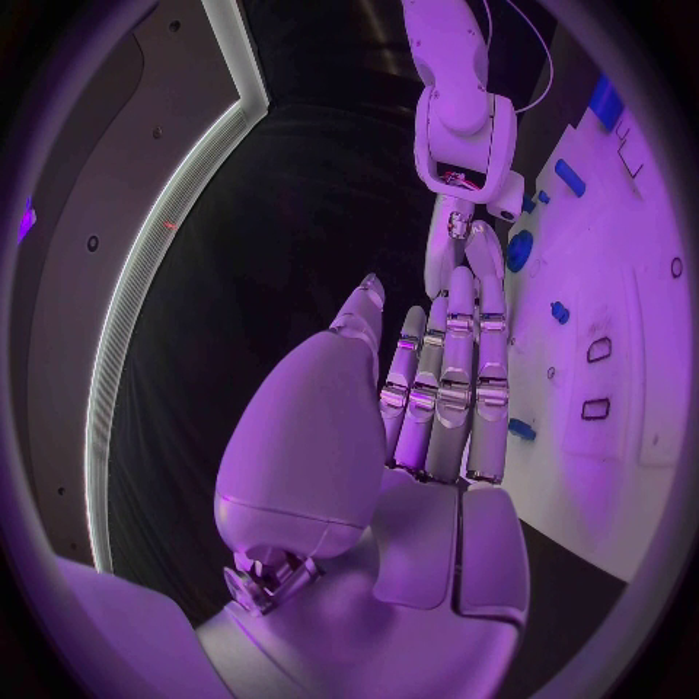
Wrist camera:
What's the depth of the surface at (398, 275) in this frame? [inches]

~25.7 in

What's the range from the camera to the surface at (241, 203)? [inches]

~29.9 in

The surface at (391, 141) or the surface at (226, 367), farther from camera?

the surface at (391, 141)

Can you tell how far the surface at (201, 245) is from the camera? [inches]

~29.2 in

